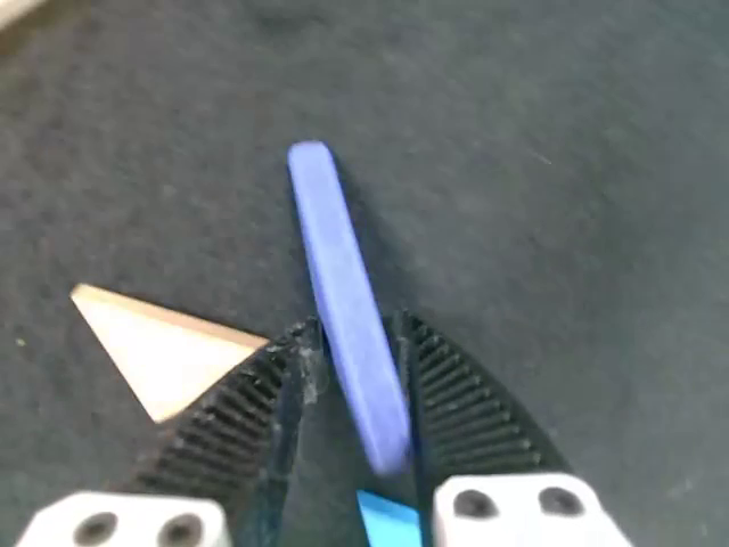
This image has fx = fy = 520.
Give the depth of the spot at column 406, row 307 relative to the camera.
=> Approx. 13.8 centimeters
Give the depth of the spot at column 523, row 251 relative to the camera.
=> Approx. 14.0 centimeters
Give the depth of the tan triangle at column 165, row 349 relative to the camera.
=> Approx. 12.2 centimeters
Give the depth of the spot at column 47, row 308 relative to the camera.
=> Approx. 11.9 centimeters
Give the depth of the spot at column 477, row 375 relative to the camera.
=> Approx. 10.6 centimeters
Give the depth of the spot at column 565, row 119 relative to the camera.
=> Approx. 12.8 centimeters
What's the z-distance of the spot at column 252, row 268 from the camera?
=> Approx. 12.4 centimeters
The spot at column 632, row 132 is how far from the camera?
=> Approx. 13.3 centimeters
